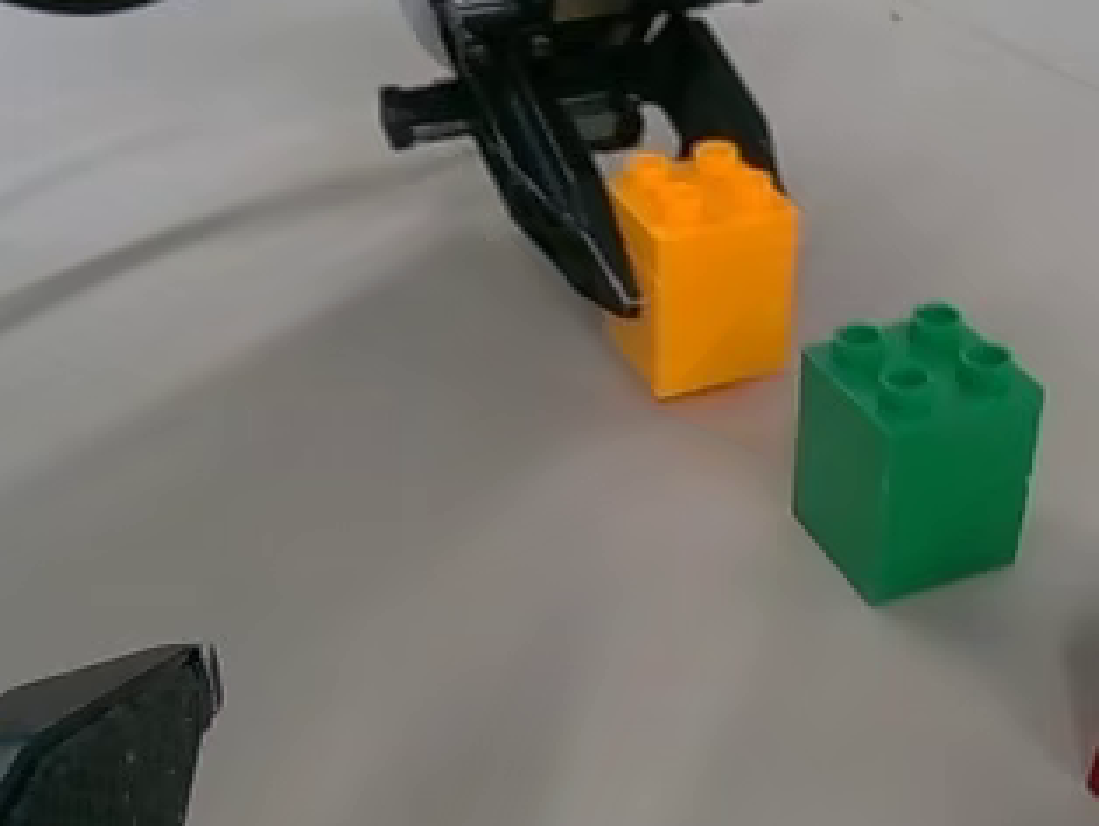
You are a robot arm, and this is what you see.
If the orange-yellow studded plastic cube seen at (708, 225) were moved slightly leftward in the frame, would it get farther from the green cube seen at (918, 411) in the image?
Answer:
Yes.
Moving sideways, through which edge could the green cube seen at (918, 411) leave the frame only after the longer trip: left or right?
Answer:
Left.
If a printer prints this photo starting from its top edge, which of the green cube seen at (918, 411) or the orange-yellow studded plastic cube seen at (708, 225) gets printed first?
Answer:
The orange-yellow studded plastic cube.
